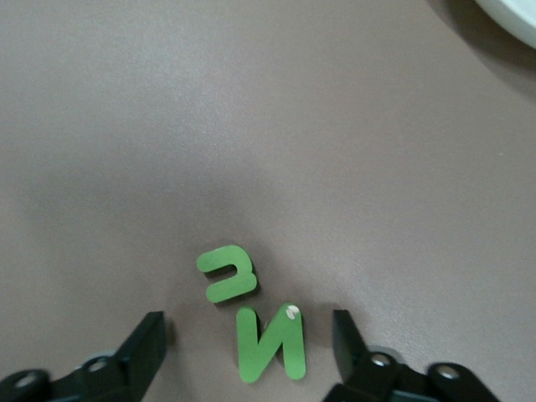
1. Does the green N-shaped letter at pixel (283, 332) appear on the left or right relative to the tool tip?
right
